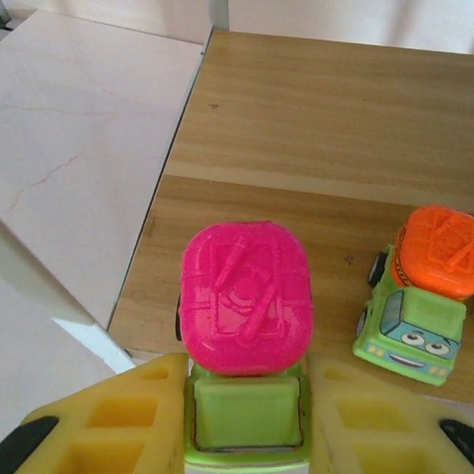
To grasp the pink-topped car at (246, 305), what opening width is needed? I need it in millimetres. That'd be about 26 millimetres.
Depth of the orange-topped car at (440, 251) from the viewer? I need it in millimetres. Roughly 115 millimetres from the viewpoint.
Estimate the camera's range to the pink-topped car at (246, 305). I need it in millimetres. It's about 74 millimetres away.
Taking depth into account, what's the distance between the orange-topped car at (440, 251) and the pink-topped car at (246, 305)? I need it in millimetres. About 72 millimetres apart.
